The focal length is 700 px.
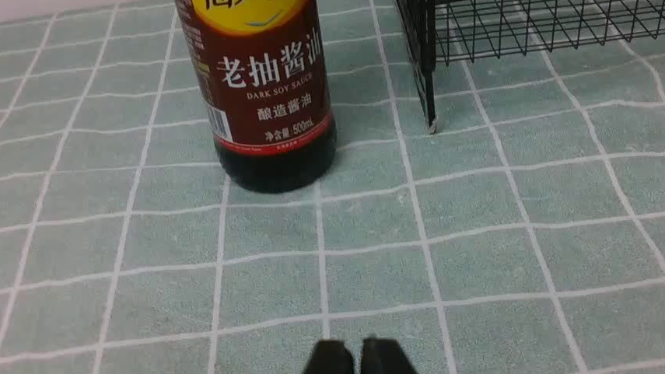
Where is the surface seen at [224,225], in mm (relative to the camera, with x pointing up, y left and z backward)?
(-18, 50, -323)

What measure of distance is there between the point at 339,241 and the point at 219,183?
0.076m

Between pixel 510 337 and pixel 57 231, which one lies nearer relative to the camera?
pixel 510 337

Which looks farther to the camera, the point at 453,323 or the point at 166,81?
the point at 166,81

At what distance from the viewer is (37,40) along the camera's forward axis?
1.607 feet

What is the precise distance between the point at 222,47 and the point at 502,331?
6.03 inches

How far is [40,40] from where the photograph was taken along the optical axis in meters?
0.489

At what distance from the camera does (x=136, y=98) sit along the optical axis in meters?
0.419

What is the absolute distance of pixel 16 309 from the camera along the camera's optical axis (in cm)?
29.7

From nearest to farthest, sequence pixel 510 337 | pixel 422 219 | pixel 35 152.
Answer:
pixel 510 337, pixel 422 219, pixel 35 152

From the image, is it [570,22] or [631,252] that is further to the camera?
[570,22]

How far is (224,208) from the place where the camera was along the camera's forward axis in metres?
0.333

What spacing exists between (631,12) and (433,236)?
0.770ft

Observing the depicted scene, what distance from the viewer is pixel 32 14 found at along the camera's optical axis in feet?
1.695

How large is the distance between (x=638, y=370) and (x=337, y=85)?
0.227 metres

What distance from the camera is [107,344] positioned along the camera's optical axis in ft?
0.910

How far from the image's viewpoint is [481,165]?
1.107ft

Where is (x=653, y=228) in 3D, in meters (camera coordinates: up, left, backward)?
(-0.018, -0.136, -0.296)

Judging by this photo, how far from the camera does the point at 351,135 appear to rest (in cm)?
36.6

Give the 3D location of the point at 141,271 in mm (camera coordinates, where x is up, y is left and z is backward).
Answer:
(-37, 83, -305)

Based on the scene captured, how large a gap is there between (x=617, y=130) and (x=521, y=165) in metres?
0.056

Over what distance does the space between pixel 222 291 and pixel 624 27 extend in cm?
29.2

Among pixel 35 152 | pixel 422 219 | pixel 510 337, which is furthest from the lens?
pixel 35 152
